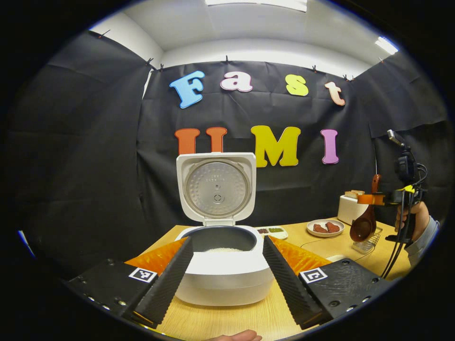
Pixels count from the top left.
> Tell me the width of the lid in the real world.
216 mm
